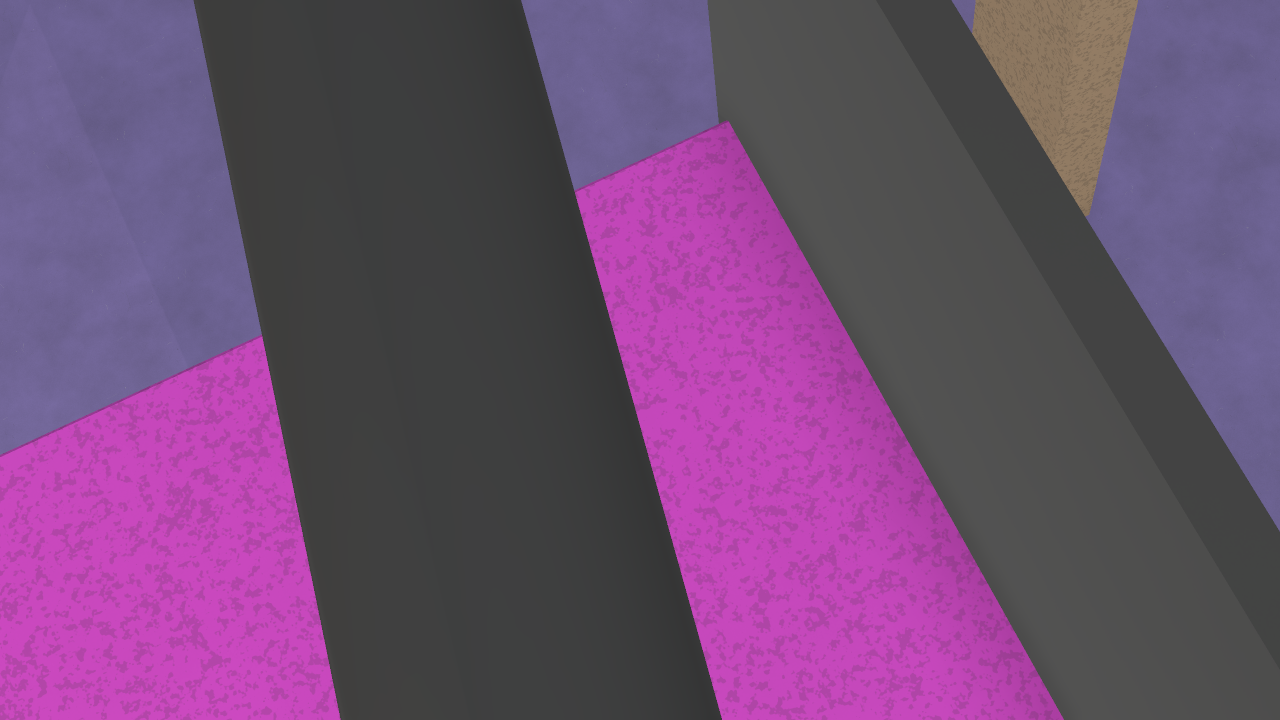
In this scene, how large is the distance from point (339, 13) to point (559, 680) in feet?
0.431

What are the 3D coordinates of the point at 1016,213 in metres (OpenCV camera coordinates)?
(0.109, -0.042, 0.700)

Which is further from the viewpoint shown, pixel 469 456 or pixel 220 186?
pixel 220 186

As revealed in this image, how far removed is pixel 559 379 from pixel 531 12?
1.787 meters

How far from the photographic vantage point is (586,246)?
0.434 metres

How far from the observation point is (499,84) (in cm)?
43.1

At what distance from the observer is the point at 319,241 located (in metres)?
0.413

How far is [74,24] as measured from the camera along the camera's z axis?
218.8 centimetres

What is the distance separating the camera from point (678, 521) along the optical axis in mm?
981

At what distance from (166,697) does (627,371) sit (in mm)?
229

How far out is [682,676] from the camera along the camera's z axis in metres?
0.385

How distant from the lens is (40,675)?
977 millimetres

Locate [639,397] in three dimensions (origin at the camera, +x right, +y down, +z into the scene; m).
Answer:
(0.000, 0.016, 1.003)

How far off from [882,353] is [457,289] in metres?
0.568

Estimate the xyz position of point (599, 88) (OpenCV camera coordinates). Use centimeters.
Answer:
(-3.6, -23.9, 212.4)

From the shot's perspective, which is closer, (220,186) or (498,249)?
(498,249)

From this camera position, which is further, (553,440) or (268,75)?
(268,75)

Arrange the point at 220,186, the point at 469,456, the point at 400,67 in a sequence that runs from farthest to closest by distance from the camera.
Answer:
the point at 220,186 → the point at 400,67 → the point at 469,456

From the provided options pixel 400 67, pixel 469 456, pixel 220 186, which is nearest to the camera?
pixel 469 456

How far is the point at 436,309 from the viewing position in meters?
0.401

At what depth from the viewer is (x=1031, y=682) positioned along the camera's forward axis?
0.946 meters

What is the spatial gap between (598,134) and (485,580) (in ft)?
5.718
